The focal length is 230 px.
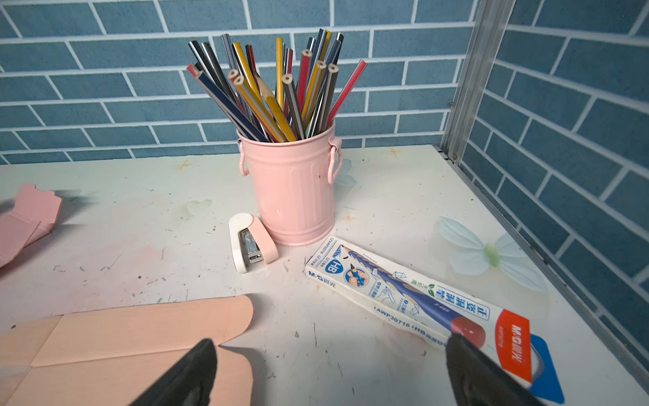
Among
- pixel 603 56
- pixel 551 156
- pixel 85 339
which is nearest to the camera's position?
pixel 85 339

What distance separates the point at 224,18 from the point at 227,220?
291mm

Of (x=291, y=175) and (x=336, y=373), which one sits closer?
(x=336, y=373)

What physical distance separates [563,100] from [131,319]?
0.501 m

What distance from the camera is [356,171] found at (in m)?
0.391

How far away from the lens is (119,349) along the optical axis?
188mm

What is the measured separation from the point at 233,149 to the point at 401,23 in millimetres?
364

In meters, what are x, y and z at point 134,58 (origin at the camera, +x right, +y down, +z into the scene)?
(-0.306, -0.218, 0.395)

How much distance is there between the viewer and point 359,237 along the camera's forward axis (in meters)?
0.274

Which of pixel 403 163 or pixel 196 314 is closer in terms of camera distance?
pixel 196 314

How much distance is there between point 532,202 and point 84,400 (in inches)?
19.69

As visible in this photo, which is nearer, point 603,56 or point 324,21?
point 603,56

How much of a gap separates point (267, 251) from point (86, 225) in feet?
0.864

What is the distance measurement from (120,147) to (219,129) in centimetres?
20.5

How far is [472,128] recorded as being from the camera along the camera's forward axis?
1.459 feet

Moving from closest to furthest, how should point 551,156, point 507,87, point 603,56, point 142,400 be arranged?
1. point 142,400
2. point 603,56
3. point 551,156
4. point 507,87

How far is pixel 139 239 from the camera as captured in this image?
0.286 meters

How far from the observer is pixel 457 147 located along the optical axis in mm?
469

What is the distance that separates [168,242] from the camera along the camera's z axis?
0.280 metres

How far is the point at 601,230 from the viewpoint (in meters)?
0.237

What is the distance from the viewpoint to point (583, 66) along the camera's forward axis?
0.255m

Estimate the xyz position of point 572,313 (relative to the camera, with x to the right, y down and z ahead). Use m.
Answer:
(0.218, 0.090, 0.199)

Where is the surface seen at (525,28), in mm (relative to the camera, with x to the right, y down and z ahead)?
(274, -222, 327)
